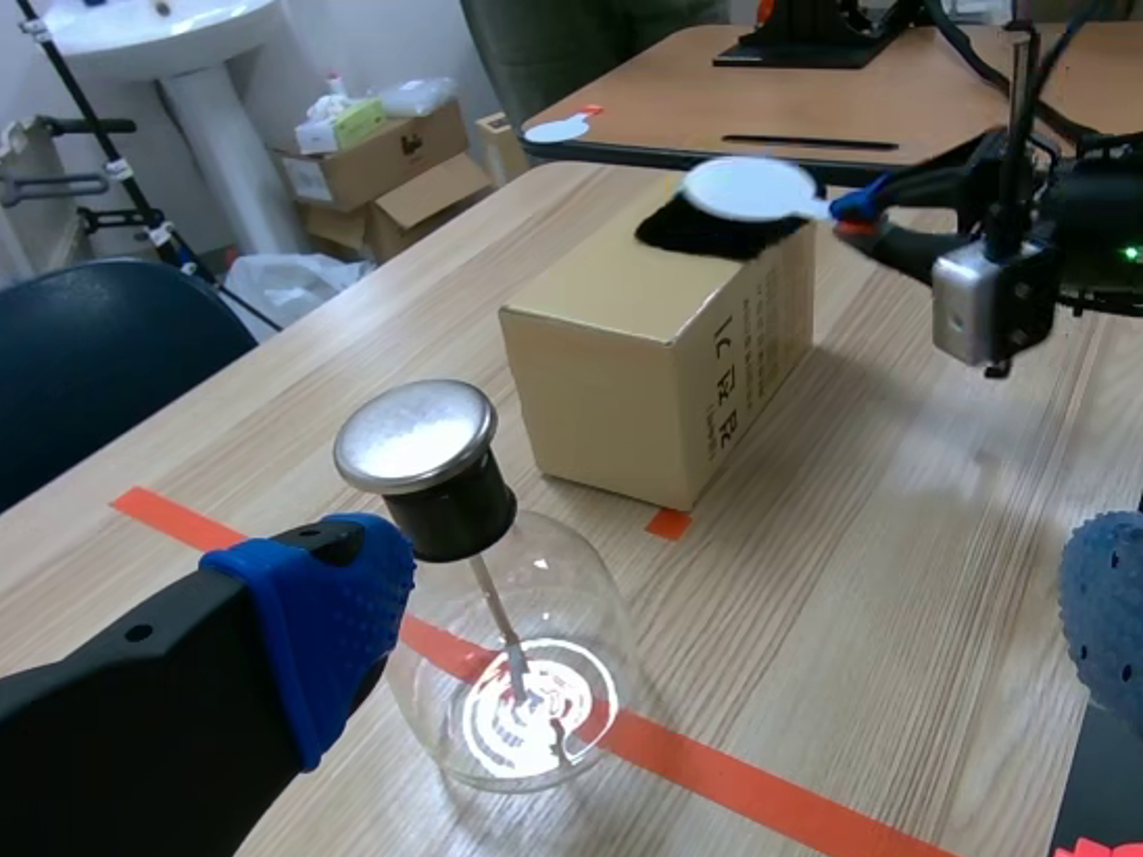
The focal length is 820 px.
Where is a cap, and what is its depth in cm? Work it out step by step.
Location: (411, 447)
Endpoints: (404, 387), (442, 560)
Span in pixels = √((442 − 404)² + (560 − 387)²) = 177 px
True span ≈ 5.6 cm
Distance from the camera = focal length × true span / span in pixels = 820 × 5.6 / 177 = 25.9 cm
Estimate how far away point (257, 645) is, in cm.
8.5
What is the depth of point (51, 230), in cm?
190.0
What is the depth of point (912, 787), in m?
0.304
